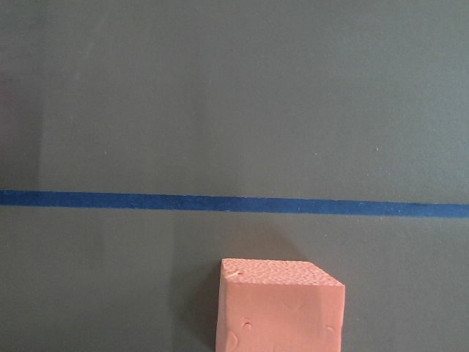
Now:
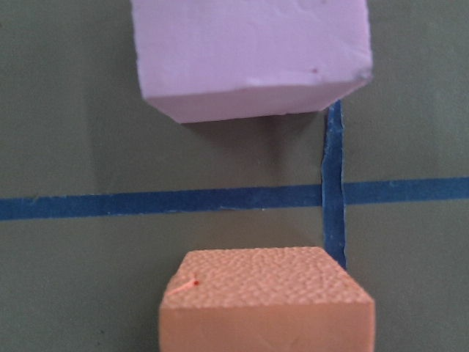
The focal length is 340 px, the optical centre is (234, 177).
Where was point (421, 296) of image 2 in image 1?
[20, 275]
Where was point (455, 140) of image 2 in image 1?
[53, 166]
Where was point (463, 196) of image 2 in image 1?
[56, 205]
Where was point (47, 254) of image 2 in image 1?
out of view
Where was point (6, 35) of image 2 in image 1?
out of view
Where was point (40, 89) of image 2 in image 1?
out of view
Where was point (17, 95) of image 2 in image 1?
out of view
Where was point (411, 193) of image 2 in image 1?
[18, 200]
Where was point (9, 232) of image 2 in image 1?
out of view
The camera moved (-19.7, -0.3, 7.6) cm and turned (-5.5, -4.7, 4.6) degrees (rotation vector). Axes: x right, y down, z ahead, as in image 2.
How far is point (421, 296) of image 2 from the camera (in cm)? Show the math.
Match in image 1: (20, 275)
Lens distortion: small
With the camera's turn undone = (20, 275) rotated by (5.5, 4.7, -4.6) degrees = (68, 251)
Shift in x = 68 - 421 = -353 px
Pixels from centre = 68 - 234 = -166 px
Depth = (focal length × move right - pixels from centre × move ahead) / shift = (340 × (-19.7) - (-166) × 7.6) / (-353) = (-6698 - (-1261.6)) / (-353) = -5436.4 / (-353) = 15.4 cm
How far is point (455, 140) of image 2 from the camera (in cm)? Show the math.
Match in image 1: (53, 166)
Lens distortion: small
With the camera's turn undone = (53, 166) rotated by (5.5, 4.7, -4.6) degrees = (85, 147)
Shift in x = 85 - 455 = -370 px
Pixels from centre = 85 - 234 = -149 px
Depth = (focal length × move right - pixels from centre × move ahead) / shift = (340 × (-19.7) - (-149) × 7.6) / (-370) = (-6698 - (-1132.4)) / (-370) = -5565.6 / (-370) = 15.0 cm
